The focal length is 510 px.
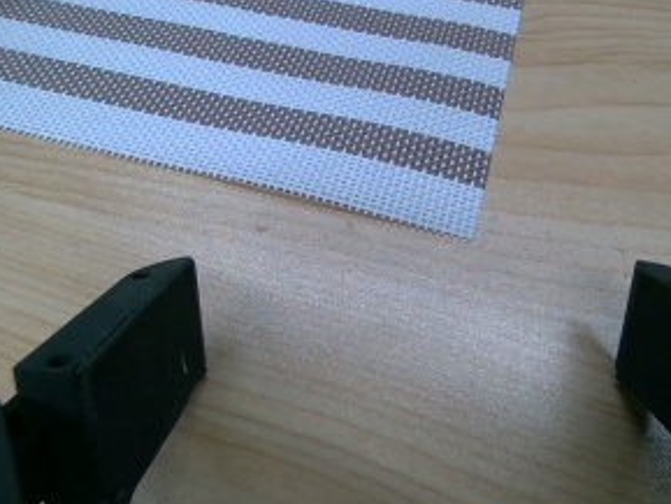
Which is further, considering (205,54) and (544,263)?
(205,54)

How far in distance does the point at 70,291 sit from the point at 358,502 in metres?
0.074

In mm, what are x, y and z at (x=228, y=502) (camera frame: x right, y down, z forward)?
(-19, 44, 90)

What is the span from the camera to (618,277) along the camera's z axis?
10.6 centimetres

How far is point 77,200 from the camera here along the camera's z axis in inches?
4.85

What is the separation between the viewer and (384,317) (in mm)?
105

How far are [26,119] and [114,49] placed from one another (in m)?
0.031

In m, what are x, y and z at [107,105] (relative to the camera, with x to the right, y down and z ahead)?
(-0.060, -0.039, 0.137)

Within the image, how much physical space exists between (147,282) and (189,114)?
69 mm

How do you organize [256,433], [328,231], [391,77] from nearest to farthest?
[256,433], [328,231], [391,77]

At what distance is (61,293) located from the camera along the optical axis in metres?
0.112

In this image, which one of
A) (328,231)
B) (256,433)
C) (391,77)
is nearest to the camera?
(256,433)

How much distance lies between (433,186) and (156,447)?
0.080m

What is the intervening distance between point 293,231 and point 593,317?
0.067 m

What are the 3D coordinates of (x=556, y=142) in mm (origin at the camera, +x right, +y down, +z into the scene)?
(56, -28, 125)

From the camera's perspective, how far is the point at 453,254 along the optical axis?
11.1 centimetres

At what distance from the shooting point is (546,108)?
0.130m

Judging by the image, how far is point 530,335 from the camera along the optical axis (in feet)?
0.333

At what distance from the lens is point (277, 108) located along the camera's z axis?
5.26 inches

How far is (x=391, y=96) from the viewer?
134 mm

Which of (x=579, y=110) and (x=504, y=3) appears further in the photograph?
(x=504, y=3)

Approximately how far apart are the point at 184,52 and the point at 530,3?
10.4 cm
